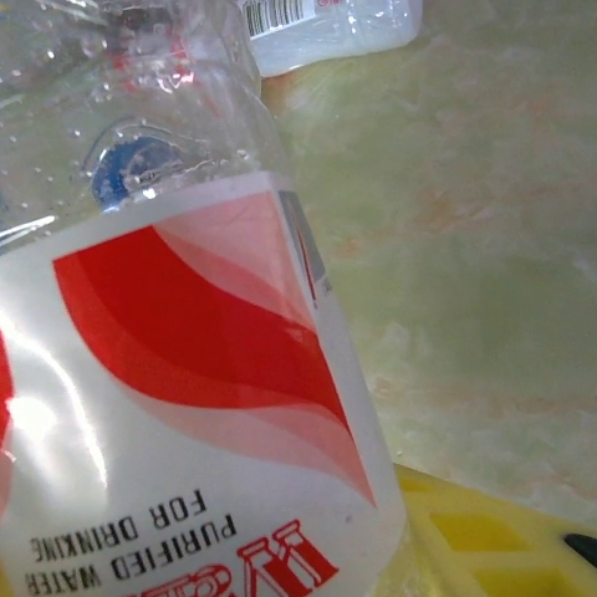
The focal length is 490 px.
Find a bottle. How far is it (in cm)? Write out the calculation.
Location: (294, 34)
Endpoints: (251, 38), (414, 38)
Size in pixels = 414 - 251 = 163 px
Real size ≈ 8.8 cm
Distance from the camera = focal length * real size / size in pixels = 490 * 8.8 / 163 = 26.5 cm
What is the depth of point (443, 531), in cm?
6.5
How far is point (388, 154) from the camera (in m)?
0.272
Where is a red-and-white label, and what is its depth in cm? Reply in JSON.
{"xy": [144, 384], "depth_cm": 5.3}
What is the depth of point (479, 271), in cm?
23.5
